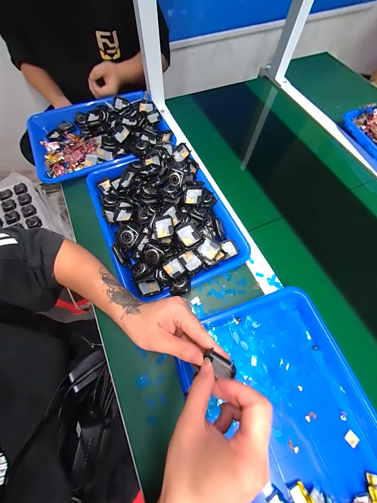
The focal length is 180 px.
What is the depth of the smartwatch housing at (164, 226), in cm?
33.5
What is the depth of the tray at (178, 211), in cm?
36.9
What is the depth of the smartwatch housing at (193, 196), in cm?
35.8
